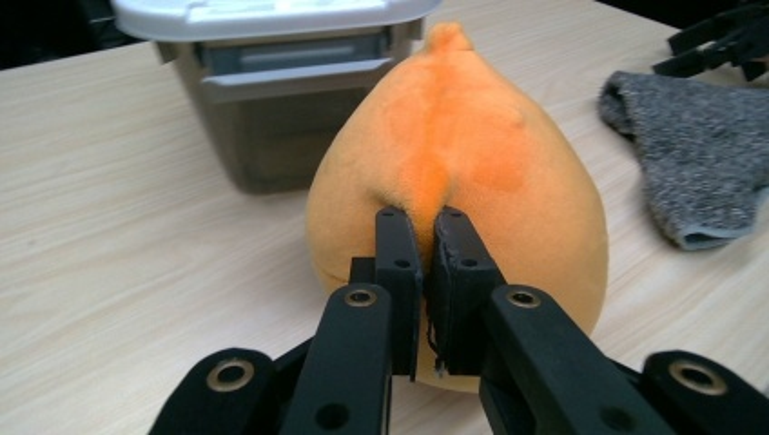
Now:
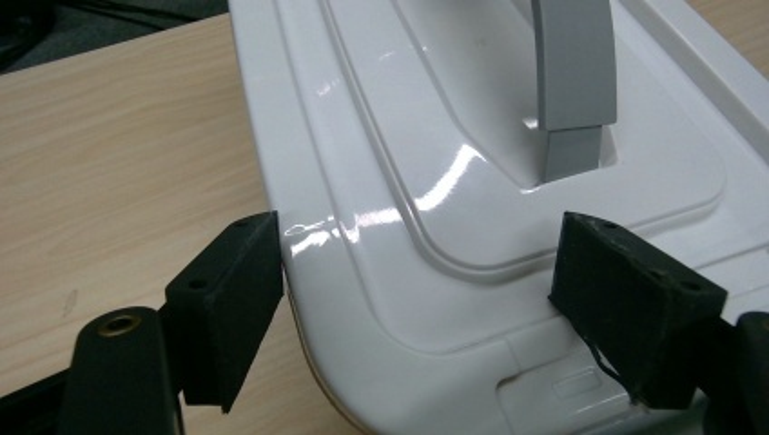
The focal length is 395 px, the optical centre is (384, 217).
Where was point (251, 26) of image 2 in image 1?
out of view
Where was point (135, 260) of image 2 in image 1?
[96, 150]
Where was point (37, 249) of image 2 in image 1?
[18, 150]
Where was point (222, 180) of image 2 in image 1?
[169, 110]
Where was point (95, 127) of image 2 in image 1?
[74, 90]
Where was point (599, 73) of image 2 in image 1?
out of view
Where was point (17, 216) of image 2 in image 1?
[4, 135]
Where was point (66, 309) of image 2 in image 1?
[37, 177]
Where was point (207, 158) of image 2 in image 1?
[160, 100]
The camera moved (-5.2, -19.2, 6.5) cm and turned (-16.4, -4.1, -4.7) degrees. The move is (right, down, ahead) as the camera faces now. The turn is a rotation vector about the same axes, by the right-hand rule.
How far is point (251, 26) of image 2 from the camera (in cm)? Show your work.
Same point in image 1: out of view, so can't triangulate
Depth by eye ≈ 17.7 cm
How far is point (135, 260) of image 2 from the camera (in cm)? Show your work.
Same point in image 1: (96, 150)
Lens distortion: small
Without the rotation = (96, 150) rotated by (16.4, 4.1, 4.7) degrees = (122, 6)
Shift in y = 6 - 260 = -254 px
Pixels from centre = 6 - 217 = -211 px
Depth = (focal length * move down - pixels from centre * move ahead) / shift = (395 * (-19.2) - (-211) * 6.5) / (-254) = (-7584 - (-1371.5)) / (-254) = -6212.5 / (-254) = 24.5 cm
